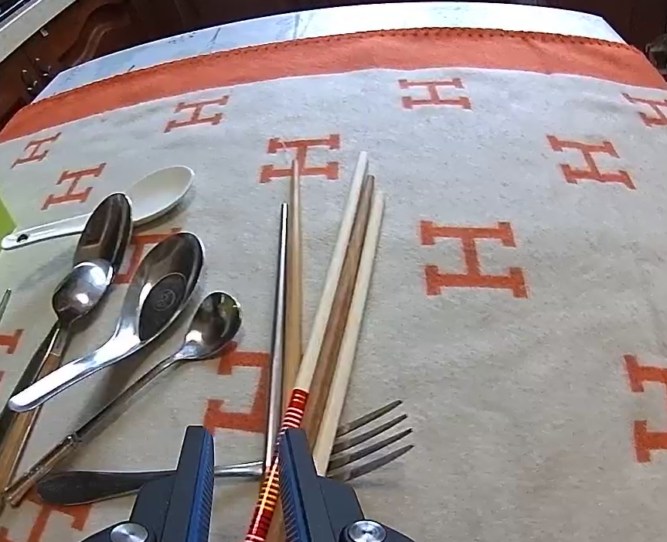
From the viewpoint of this photo, the fork located at (365, 440) is seventeen centimetres away.
Measured in 3D, the distance from the fork located at (365, 440) to the red-banded chopsticks located at (256, 538) is five centimetres.
Out of the red-banded chopsticks located at (256, 538) and the spot at pixel (463, 84), the one further from the camera is the spot at pixel (463, 84).
